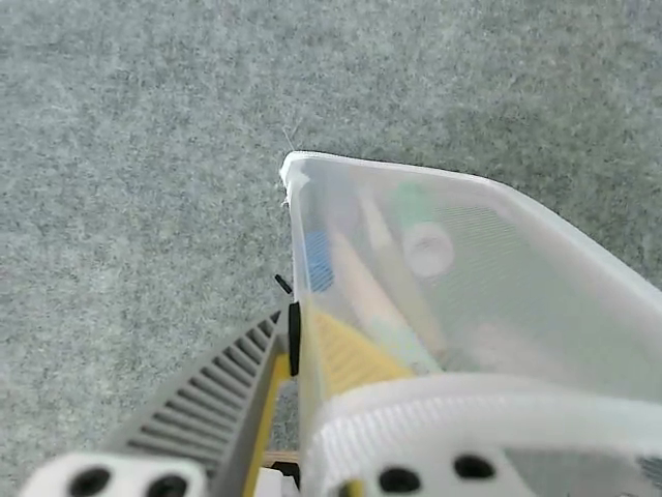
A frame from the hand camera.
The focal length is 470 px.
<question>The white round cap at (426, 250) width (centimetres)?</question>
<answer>2 centimetres</answer>
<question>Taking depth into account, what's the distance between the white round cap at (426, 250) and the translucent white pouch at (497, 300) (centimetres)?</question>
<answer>4 centimetres</answer>
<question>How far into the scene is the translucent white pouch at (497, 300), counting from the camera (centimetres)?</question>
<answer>20 centimetres</answer>
